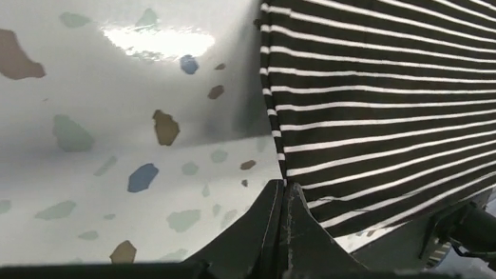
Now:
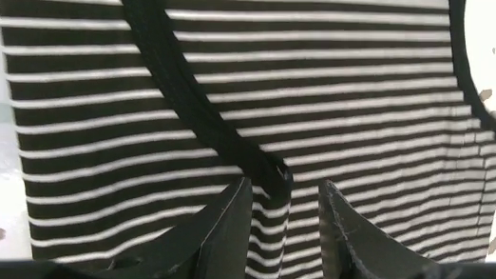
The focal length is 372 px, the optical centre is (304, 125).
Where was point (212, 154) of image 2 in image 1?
out of view
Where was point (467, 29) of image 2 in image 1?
out of view
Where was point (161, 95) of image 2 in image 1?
out of view
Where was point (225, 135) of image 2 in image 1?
out of view
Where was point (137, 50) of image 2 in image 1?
out of view
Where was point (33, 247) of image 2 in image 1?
out of view
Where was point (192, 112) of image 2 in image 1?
out of view
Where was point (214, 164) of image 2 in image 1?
moved
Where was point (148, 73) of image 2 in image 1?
out of view
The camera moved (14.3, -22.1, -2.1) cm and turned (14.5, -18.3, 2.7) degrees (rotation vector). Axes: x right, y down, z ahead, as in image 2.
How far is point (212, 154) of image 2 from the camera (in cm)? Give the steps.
Match in image 1: out of view, so can't triangulate
Estimated depth ≈ 18.2 cm
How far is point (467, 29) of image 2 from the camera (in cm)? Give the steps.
Match in image 1: out of view, so can't triangulate
Estimated depth ≈ 23.6 cm
